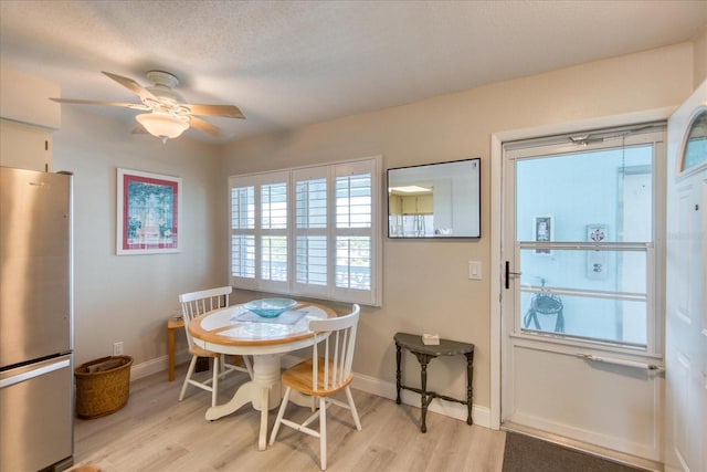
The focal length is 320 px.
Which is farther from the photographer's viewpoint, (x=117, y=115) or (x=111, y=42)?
(x=117, y=115)

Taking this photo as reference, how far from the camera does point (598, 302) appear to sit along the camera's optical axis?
2.08m

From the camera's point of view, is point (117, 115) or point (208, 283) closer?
point (117, 115)

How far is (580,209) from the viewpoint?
2.11m

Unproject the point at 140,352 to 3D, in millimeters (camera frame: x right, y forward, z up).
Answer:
(-2047, 3104, -1117)

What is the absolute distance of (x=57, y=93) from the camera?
219cm

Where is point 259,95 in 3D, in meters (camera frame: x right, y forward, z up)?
(-0.71, 2.44, 1.06)

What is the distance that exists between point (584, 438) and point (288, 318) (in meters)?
2.13

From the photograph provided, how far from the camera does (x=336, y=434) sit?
7.29ft

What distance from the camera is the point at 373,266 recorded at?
274 centimetres

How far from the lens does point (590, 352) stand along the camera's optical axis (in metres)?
2.08

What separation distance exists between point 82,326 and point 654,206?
423 cm

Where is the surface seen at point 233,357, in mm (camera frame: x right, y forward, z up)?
(-1272, 3422, -1290)

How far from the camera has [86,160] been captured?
2719 millimetres

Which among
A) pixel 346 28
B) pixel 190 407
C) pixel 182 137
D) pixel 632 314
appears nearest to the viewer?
pixel 346 28

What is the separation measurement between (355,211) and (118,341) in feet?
8.06

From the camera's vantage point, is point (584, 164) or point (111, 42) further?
point (584, 164)

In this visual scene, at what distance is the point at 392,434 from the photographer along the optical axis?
7.29 ft

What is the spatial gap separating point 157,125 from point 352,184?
58.8 inches

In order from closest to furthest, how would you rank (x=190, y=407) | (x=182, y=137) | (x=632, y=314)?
(x=632, y=314) < (x=190, y=407) < (x=182, y=137)

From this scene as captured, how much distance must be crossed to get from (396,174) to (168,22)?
1.72m

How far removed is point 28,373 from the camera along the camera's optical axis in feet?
5.70

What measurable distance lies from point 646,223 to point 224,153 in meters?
3.88
